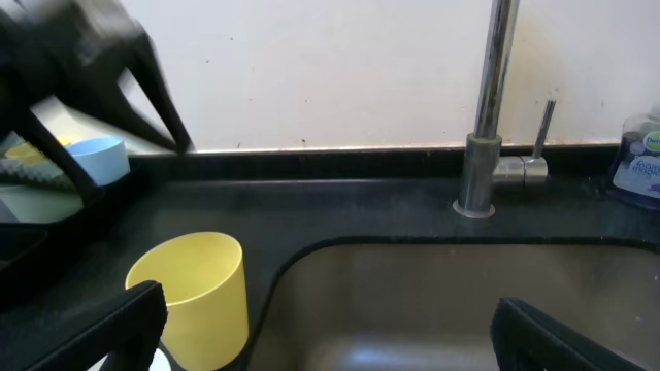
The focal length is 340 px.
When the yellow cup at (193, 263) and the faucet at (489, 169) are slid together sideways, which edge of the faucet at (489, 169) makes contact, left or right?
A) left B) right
A
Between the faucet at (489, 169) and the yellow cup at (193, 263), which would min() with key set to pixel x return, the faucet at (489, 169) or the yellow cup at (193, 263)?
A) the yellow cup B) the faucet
A
